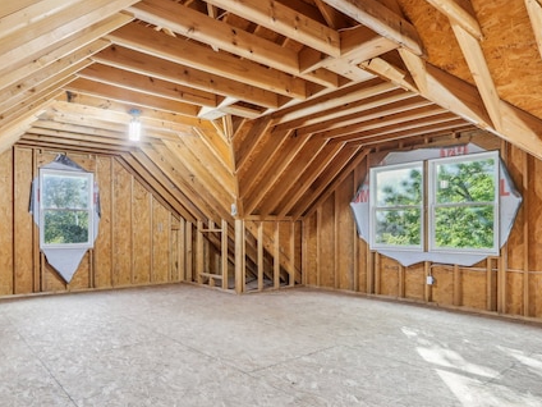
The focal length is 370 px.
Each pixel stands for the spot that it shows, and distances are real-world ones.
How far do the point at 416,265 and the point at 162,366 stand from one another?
4.36m

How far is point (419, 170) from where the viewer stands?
5.95 meters

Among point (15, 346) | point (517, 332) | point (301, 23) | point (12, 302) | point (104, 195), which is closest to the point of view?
point (301, 23)

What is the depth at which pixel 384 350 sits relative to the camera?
11.2ft

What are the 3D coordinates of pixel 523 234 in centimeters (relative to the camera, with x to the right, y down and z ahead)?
(312, 41, 497)

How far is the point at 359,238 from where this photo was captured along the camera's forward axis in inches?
256

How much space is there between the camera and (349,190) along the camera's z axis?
6680 mm

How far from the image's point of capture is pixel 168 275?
736cm

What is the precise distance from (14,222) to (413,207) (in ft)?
20.7

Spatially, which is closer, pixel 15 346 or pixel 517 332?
pixel 15 346

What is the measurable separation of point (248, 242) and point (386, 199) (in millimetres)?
2465

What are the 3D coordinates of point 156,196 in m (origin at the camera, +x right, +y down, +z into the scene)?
(-2.30, -0.13, 7.22)

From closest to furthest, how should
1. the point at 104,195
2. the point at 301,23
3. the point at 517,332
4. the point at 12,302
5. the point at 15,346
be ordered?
the point at 301,23 → the point at 15,346 → the point at 517,332 → the point at 12,302 → the point at 104,195

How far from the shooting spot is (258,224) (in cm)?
641

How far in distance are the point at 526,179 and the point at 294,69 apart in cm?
350

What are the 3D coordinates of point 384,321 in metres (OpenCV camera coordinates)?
(1.33, 1.42, 4.49)

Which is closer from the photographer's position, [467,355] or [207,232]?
[467,355]

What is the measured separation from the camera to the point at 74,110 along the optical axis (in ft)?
12.6

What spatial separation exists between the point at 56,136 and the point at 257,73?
3.37 metres

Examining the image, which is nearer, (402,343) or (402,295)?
(402,343)

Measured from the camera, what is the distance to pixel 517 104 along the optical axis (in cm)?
308

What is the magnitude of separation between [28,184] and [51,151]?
2.23ft

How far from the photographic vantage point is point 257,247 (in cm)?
673
